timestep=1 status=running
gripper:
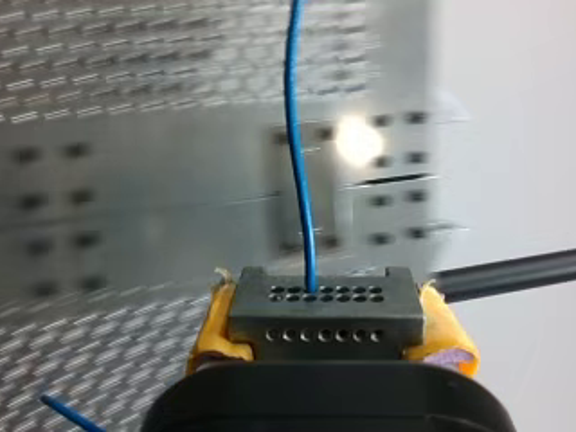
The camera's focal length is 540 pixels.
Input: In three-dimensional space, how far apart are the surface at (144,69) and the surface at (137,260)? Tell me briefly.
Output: Somewhere around 13.0 centimetres.
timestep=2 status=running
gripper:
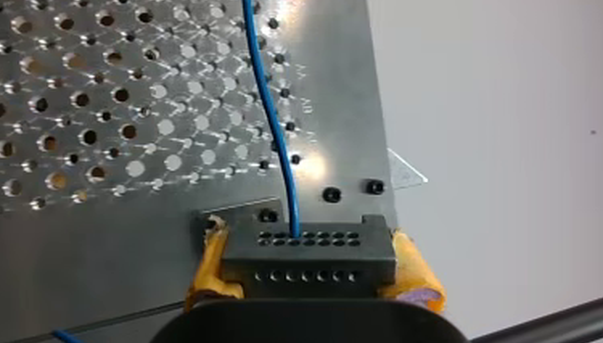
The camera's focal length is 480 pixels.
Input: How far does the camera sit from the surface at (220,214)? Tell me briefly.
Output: It's 27.4 centimetres away.
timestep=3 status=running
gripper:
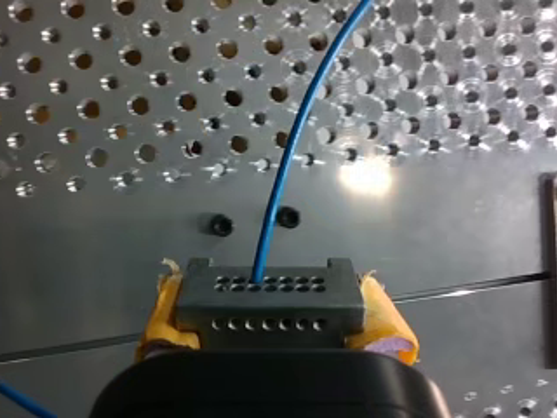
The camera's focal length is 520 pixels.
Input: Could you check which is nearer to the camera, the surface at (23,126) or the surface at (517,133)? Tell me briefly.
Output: The surface at (23,126) sits closer.
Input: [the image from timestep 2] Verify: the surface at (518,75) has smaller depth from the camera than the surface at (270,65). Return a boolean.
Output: false
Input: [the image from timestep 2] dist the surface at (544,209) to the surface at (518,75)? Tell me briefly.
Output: Around 10.6 centimetres, point to point.
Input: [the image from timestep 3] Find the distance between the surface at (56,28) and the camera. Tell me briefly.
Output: Its depth is about 21.0 centimetres.
